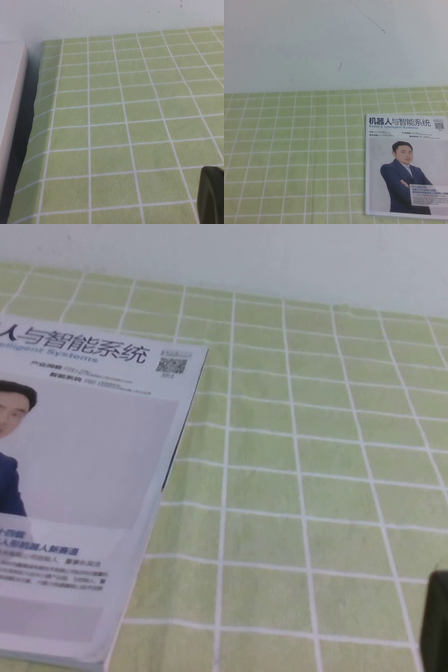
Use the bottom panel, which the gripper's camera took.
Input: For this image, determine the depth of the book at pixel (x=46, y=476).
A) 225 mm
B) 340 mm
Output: B
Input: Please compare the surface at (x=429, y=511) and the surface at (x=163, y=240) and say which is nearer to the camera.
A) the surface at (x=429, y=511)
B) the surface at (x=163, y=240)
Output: A
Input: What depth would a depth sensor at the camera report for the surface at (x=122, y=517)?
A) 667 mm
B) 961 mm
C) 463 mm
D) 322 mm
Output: D
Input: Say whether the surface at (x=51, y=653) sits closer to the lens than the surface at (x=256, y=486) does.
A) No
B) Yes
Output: B
